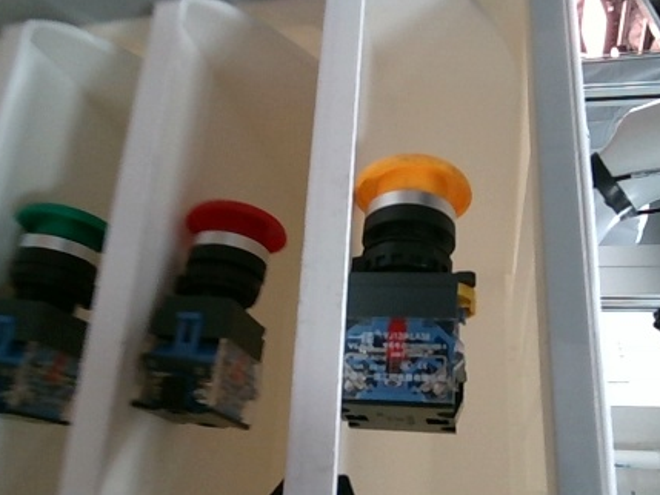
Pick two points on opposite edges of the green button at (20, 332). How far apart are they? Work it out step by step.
True span: about 7.4 cm
Opposite edges: (5, 413), (45, 203)
Apparent span = sqrt((45 - 5)^2 + (413 - 203)^2) = 214 px
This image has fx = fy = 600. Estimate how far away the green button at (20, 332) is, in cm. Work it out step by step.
Depth = focal length * true span / apparent span = 600 * 7.4 / 214 = 20.7 cm
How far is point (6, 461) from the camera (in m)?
0.209
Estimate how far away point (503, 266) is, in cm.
31.2
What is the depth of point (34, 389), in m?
0.198
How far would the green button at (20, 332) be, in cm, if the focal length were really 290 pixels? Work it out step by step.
Depth = focal length * true span / apparent span = 290 * 7.4 / 214 = 10.0 cm
